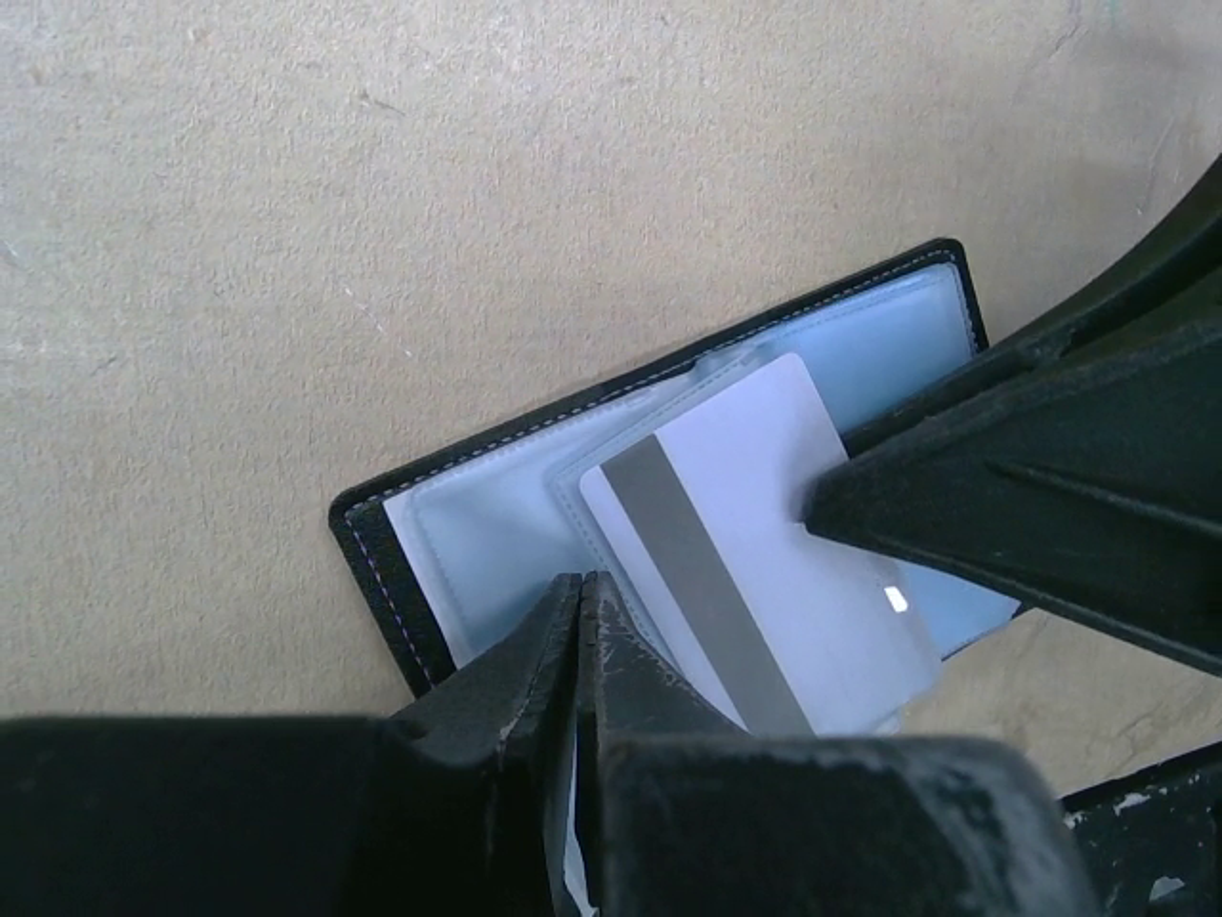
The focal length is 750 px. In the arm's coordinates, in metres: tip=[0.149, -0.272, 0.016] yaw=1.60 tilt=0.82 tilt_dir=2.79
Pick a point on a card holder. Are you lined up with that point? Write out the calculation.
Card holder: at (455, 535)
Where the gripper would land, going straight down: (566, 580)
Error right in the image: about -0.024 m
Error up in the image: about 0.012 m
Image right, in the arm's axes = (cos(yaw), sin(yaw)) = (cos(1.60), sin(1.60)) = (-0.029, 1.000)
Image up, in the arm's axes = (-sin(yaw), cos(yaw)) = (-1.000, -0.029)
Move = error right * image right + error up * image up = -0.024 * (-0.029, 1.000) + 0.012 * (-1.000, -0.029) = (-0.011, -0.024) m
Goal = tip + move = (0.149, -0.272) + (-0.011, -0.024) = (0.138, -0.296) m
Distance to move = sqrt((-0.011)^2 + (-0.024)^2) = 0.026 m
Lined up (within 0.02 m)? 0.026 >= 0.02, so no
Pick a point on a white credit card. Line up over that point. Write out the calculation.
White credit card: at (791, 625)
Where the gripper would land, going straight down: (566, 580)
Error right in the image: about 0.048 m
Error up in the image: about -0.011 m
Image right, in the arm's axes = (cos(yaw), sin(yaw)) = (cos(1.60), sin(1.60)) = (-0.029, 1.000)
Image up, in the arm's axes = (-sin(yaw), cos(yaw)) = (-1.000, -0.029)
Move = error right * image right + error up * image up = 0.048 * (-0.029, 1.000) + (-0.011) * (-1.000, -0.029) = (0.010, 0.048) m
Goal = tip + move = (0.149, -0.272) + (0.010, 0.048) = (0.159, -0.224) m
Distance to move = sqrt(0.010^2 + 0.048^2) = 0.049 m
Already lined up (within 0.02 m)? 0.049 >= 0.02, so no
